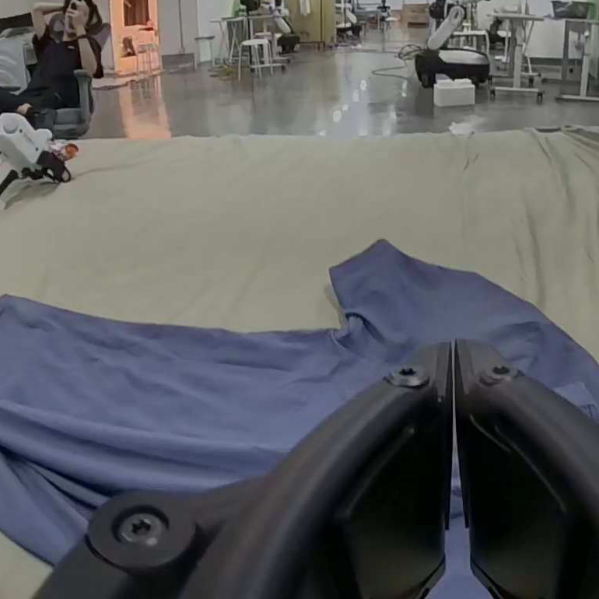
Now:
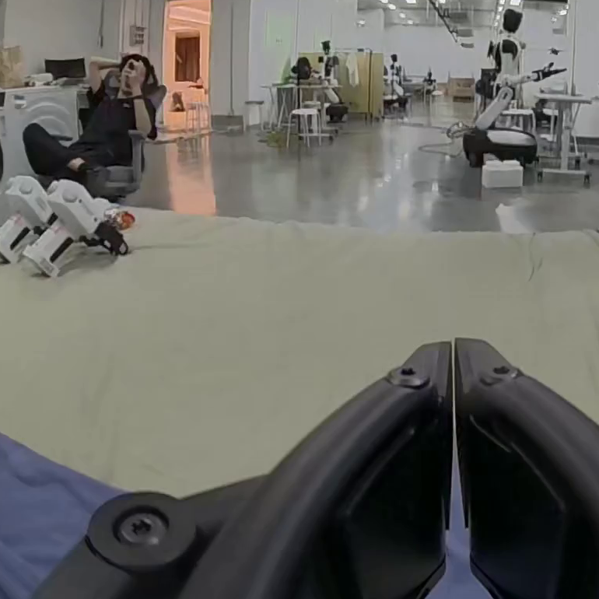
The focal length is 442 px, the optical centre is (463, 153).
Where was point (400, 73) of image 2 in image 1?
[353, 1]
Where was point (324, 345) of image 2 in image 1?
[251, 239]
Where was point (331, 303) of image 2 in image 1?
[262, 201]
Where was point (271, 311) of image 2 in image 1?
[203, 213]
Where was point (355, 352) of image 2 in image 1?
[280, 243]
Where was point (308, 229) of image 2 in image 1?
[247, 140]
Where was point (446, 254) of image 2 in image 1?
[382, 153]
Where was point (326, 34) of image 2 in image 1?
out of view
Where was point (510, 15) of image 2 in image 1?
out of view
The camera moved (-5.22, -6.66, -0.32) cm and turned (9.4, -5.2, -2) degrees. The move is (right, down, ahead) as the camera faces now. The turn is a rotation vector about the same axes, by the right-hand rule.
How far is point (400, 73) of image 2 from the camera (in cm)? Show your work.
In image 1: (353, 1)
Lens distortion: too large to triangulate
Depth by eye ≈ 672.5 cm
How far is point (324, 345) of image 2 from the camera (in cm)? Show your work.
In image 1: (251, 239)
Lens distortion: too large to triangulate
Depth by eye ≈ 55.2 cm
